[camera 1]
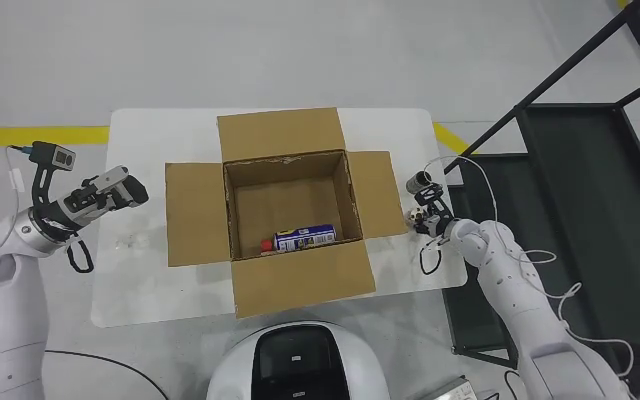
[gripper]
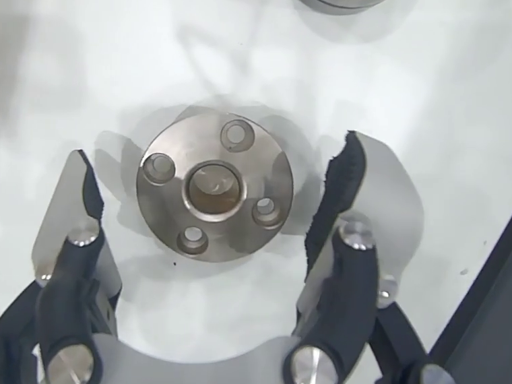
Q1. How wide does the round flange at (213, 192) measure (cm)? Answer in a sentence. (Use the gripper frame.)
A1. I'd say 5.2cm.

